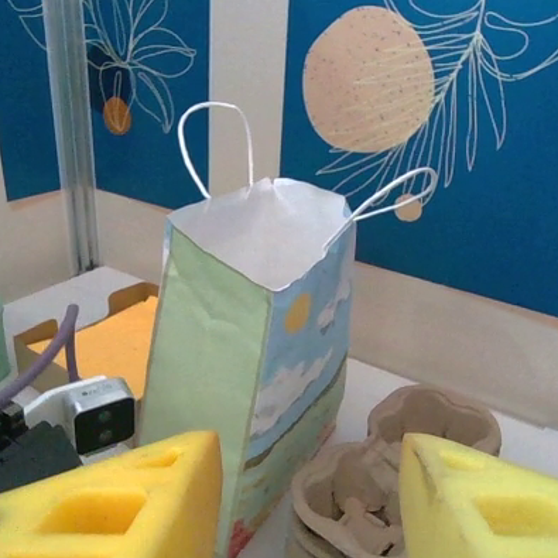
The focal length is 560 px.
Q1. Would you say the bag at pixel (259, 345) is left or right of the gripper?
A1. left

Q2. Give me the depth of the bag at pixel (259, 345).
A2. 36.2 centimeters

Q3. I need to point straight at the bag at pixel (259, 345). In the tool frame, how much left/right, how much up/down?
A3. left: 3.4 centimeters and down: 14.0 centimeters

